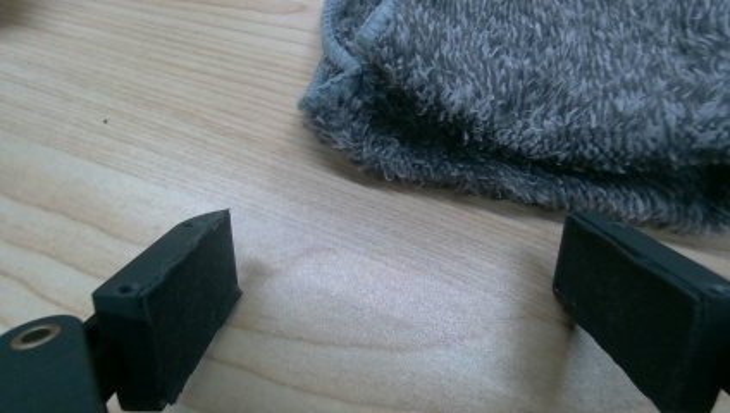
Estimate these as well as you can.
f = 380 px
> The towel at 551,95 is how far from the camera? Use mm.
The range from the camera to the towel at 551,95 is 108 millimeters.
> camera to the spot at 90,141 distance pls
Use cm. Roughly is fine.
The depth of the spot at 90,141 is 12 centimeters.
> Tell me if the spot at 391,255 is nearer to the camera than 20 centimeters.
yes
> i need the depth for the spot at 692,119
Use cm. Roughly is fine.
The depth of the spot at 692,119 is 9 centimeters.
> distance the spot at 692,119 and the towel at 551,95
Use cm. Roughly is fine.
A straight line from the spot at 692,119 to the towel at 551,95 would be 3 centimeters long.
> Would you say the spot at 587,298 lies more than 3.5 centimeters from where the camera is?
yes
